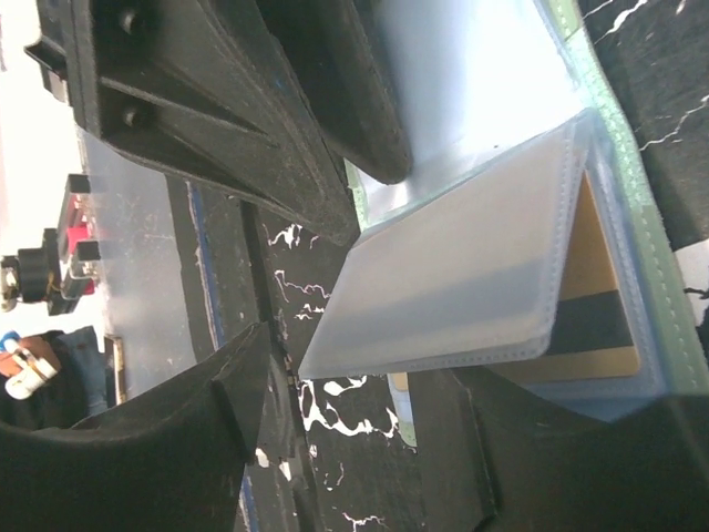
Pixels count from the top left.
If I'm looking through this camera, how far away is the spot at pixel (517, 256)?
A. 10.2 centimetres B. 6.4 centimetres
A
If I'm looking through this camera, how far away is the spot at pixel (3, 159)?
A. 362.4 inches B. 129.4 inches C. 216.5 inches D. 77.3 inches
D
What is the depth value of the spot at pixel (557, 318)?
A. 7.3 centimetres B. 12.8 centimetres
B
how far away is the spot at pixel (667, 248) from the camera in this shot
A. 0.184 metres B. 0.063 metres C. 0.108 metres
C
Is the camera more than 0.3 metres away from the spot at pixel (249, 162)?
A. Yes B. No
B
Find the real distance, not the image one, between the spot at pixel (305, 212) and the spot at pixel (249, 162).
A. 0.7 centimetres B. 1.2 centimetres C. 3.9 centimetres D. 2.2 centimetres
D
